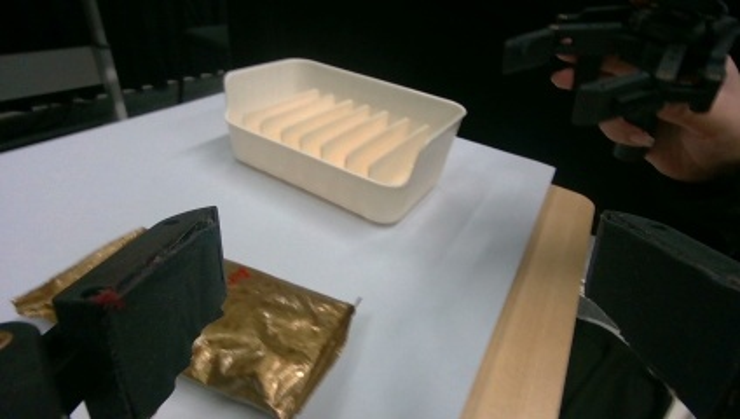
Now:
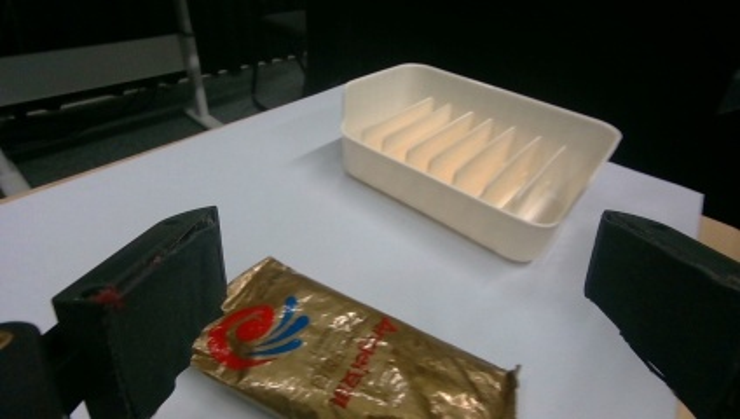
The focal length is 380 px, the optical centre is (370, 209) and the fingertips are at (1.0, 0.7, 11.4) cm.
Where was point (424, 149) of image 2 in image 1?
[299, 129]
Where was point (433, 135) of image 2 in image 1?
[308, 119]
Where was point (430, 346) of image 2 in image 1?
[279, 286]
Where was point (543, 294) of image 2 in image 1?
[402, 248]
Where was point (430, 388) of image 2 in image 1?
[270, 316]
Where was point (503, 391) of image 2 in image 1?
[341, 318]
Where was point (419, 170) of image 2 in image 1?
[291, 147]
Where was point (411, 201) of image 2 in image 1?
[291, 179]
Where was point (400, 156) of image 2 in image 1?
[277, 136]
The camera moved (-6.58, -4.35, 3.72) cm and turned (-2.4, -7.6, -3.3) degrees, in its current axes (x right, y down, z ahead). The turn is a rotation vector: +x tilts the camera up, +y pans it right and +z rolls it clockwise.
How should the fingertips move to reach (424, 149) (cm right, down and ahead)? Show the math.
In image 1: (299, 129)
Lens distortion: small
With the camera's turn undone = (299, 129) rotated by (2.4, 7.6, 3.3) degrees = (355, 111)
Shift in x = 355 − 424 = -69 px
Pixels from centre = 355 − 370 = -15 px
Depth = (focal length × move right − pixels from centre × move ahead) / shift = (380 × (-6.58) − (-15) × 3.72) / (-69) = (-2500.4 − (-55.8)) / (-69) = -2444.6 / (-69) = 35.4 cm
Right of the camera = (x − centre x) × depth / focal length = (424 − 370) × 35.4 / 380 = 5.0 cm
Down from the camera = (y − centre y) × depth / focal length = (149 − 209) × 35.4 / 380 = -5.6 cm
From the fingertips = (right, down, depth) − fingertips = (5.0, -5.6, 35.4) − (1.0, 0.7, 11.4) = (4.0, -6.3, 24.0) cm
Between the fingers? no
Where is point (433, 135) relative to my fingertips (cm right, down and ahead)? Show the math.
In image 1: (308, 119)
Lens distortion: small
With the camera's turn undone = (308, 119) rotated by (2.4, 7.6, 3.3) degrees = (364, 101)
Shift in x = 364 − 433 = -69 px
Pixels from centre = 364 − 370 = -6 px
Depth = (focal length × move right − pixels from centre × move ahead) / shift = (380 × (-6.58) − (-6) × 3.72) / (-69) = (-2500.4 − (-22.32)) / (-69) = -2478.08 / (-69) = 35.9 cm
Right of the camera = (x − centre x) × depth / focal length = (433 − 370) × 35.9 / 380 = 6.0 cm
Down from the camera = (y − centre y) × depth / focal length = (135 − 209) × 35.9 / 380 = -7.0 cm
From the fingertips = (right, down, depth) − fingertips = (6.0, -7.0, 35.9) − (1.0, 0.7, 11.4) = (5.0, -7.7, 24.5) cm
Between the fingers? no
